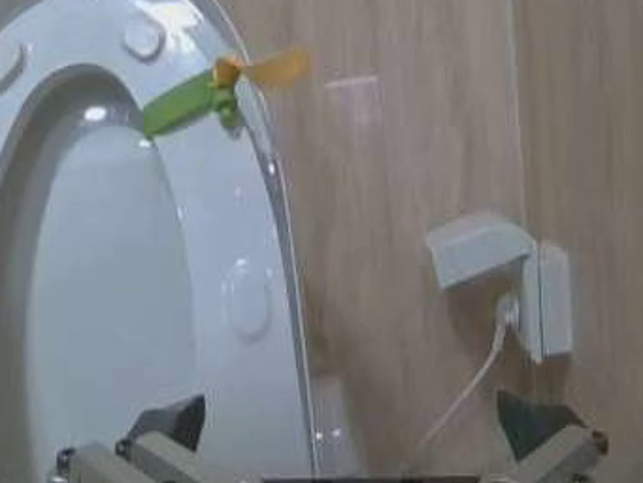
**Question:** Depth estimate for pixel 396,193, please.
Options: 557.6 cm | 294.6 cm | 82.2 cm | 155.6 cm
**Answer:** 82.2 cm

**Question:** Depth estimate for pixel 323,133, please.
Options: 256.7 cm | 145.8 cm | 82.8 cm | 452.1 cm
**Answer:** 82.8 cm

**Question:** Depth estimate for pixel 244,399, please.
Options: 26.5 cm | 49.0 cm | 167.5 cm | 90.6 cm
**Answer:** 49.0 cm

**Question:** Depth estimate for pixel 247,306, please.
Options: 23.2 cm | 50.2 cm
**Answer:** 50.2 cm

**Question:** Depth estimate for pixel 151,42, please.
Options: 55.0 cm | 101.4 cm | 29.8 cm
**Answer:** 55.0 cm

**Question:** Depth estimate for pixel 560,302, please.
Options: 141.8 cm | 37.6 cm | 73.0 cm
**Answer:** 73.0 cm

